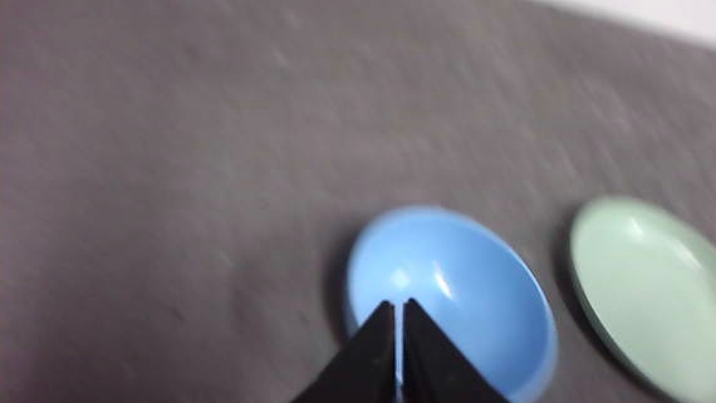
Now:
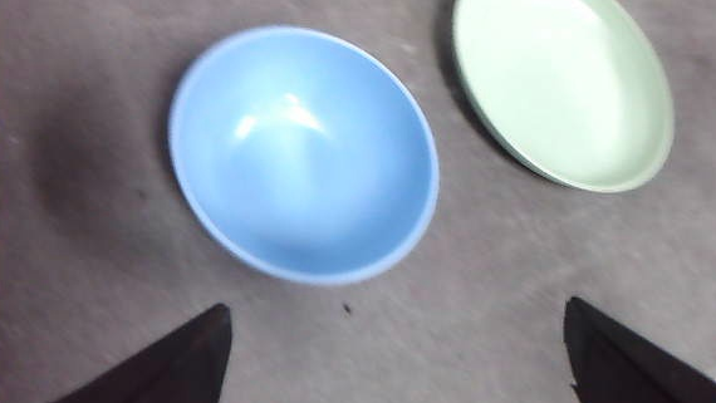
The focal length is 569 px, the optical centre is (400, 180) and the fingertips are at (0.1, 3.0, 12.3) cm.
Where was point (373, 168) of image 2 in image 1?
[494, 337]
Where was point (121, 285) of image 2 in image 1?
[272, 385]
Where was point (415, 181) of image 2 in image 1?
[530, 352]
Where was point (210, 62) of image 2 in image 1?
[387, 224]
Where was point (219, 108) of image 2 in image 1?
[384, 264]
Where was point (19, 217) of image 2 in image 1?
[214, 316]
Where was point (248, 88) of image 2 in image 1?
[407, 254]
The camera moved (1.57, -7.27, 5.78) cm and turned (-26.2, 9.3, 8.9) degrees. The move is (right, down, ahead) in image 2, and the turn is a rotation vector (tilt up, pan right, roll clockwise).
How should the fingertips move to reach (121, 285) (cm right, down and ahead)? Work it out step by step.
In image 1: (272, 385)
Lens distortion: small
Corrected for the turn = (272, 385) rotated by (26.2, -9.3, -8.9) degrees = (194, 144)
Parallax in y = 144 - 285 = -141 px
Pixels from centre = 144 - 180 = -36 px
Depth = (focal length * move down - pixels from centre * move ahead) / parallax = (569 * (-7.27) - (-36) * 5.78) / (-141) = (-4136.63 - (-208.08)) / (-141) = -3928.55 / (-141) = 27.9 cm
Right of the camera = (x - centre x) * depth / focal length = (121 - 400) * 27.9 / 569 = -13.7 cm
Down from the camera = (y - centre y) * depth / focal length = (285 - 180) * 27.9 / 569 = 5.1 cm
Offset = (right, down, depth) - fingertips = (-13.7, 5.1, 27.9) - (0.1, 3.0, 12.3) = (-13.8, 2.1, 15.6) cm
Between the fingers? no
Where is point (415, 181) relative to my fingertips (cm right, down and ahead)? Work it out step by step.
In image 1: (530, 352)
Lens distortion: small
Corrected for the turn = (530, 352) rotated by (26.2, -9.3, -8.9) degrees = (436, 72)
Parallax in y = 72 - 181 = -109 px
Pixels from centre = 72 - 180 = -108 px
Depth = (focal length * move down - pixels from centre * move ahead) / parallax = (569 * (-7.27) - (-108) * 5.78) / (-109) = (-4136.63 - (-624.24)) / (-109) = -3512.39 / (-109) = 32.2 cm
Right of the camera = (x - centre x) * depth / focal length = (415 - 400) * 32.2 / 569 = 0.8 cm
Down from the camera = (y - centre y) * depth / focal length = (181 - 180) * 32.2 / 569 = 0.1 cm
Offset = (right, down, depth) - fingertips = (0.8, 0.1, 32.2) - (0.1, 3.0, 12.3) = (0.7, -2.9, 19.9) cm
Between the fingers? no
